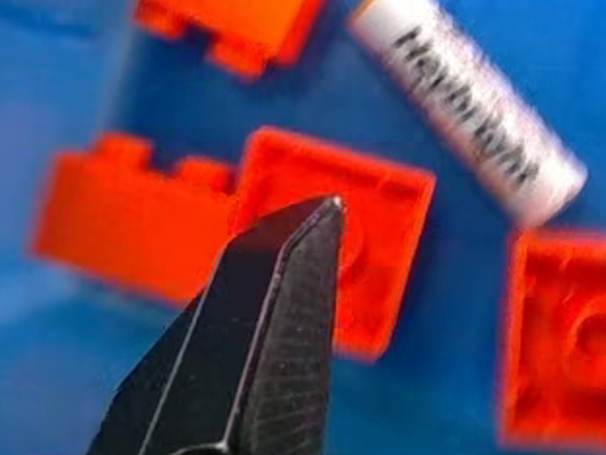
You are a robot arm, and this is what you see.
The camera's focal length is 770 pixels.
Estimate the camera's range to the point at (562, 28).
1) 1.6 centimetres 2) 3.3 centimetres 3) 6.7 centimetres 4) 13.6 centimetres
4)
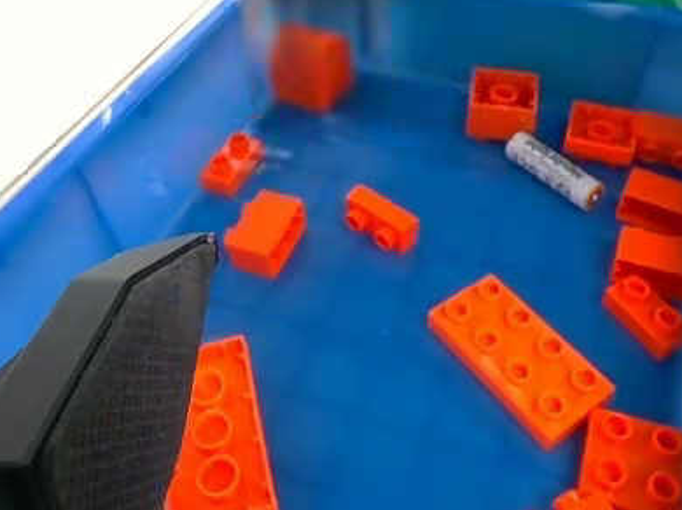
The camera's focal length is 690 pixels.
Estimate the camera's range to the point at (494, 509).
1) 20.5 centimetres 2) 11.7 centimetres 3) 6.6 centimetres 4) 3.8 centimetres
1)
